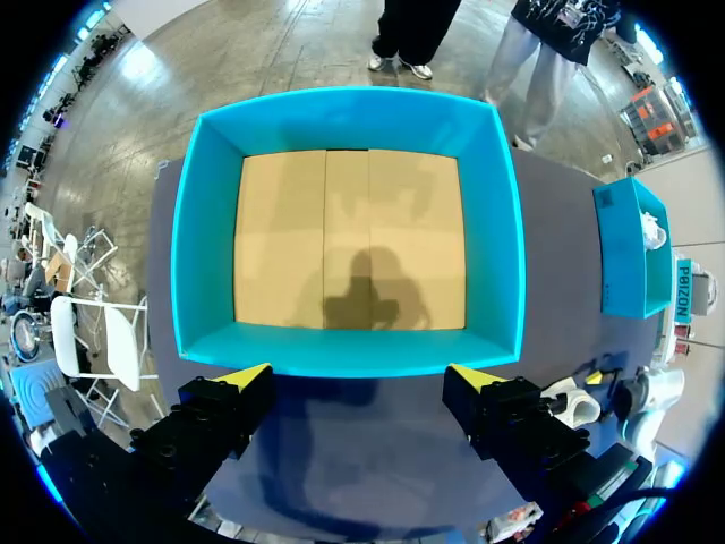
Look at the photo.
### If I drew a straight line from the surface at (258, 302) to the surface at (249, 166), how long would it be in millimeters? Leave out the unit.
222

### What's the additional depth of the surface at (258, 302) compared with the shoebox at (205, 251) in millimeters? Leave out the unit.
77

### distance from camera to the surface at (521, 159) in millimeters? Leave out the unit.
346

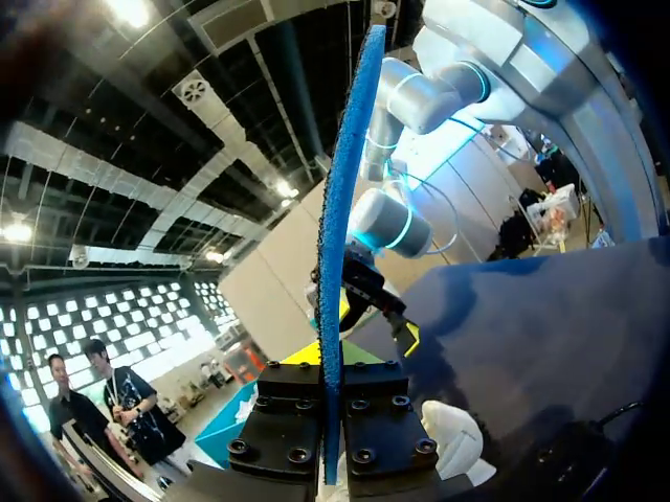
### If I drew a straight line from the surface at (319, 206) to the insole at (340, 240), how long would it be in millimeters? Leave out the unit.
2319

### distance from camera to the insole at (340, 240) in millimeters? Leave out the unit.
66

